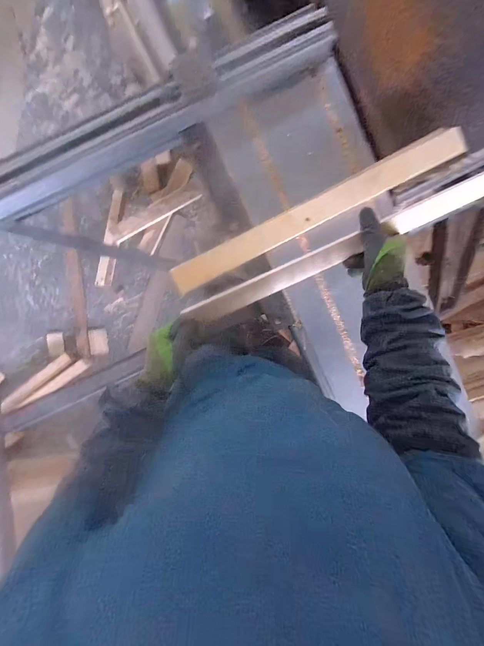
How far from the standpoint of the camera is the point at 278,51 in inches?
23.12

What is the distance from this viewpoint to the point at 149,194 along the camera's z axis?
4.993 feet

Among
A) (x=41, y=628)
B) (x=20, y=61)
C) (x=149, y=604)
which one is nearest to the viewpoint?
(x=41, y=628)

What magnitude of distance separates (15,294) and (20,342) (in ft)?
0.860

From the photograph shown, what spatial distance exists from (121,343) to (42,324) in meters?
0.476

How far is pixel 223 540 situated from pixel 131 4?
2569 mm

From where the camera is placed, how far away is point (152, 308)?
61.03 inches

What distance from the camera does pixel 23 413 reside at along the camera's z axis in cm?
70.5

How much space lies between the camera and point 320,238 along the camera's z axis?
638 mm

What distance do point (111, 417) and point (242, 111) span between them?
0.674 meters

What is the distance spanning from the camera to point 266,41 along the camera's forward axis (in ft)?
1.953

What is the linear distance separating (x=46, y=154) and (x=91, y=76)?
1.451 m

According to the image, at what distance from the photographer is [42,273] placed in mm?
1553

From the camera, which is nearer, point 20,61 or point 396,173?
point 396,173

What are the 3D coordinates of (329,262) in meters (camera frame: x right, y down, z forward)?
(0.163, -0.113, 0.522)

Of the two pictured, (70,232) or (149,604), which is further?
(70,232)

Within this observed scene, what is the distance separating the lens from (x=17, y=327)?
1.544m

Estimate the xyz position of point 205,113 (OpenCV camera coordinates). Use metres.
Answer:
(-0.081, -0.462, 0.619)

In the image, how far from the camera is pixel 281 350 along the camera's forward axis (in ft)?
2.215

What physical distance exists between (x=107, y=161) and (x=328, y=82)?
0.534 meters

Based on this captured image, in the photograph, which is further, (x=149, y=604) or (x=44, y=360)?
(x=44, y=360)

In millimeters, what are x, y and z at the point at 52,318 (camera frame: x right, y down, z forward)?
(-1090, -25, 1609)

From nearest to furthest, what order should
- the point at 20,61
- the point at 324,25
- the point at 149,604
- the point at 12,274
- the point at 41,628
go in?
1. the point at 41,628
2. the point at 149,604
3. the point at 324,25
4. the point at 20,61
5. the point at 12,274
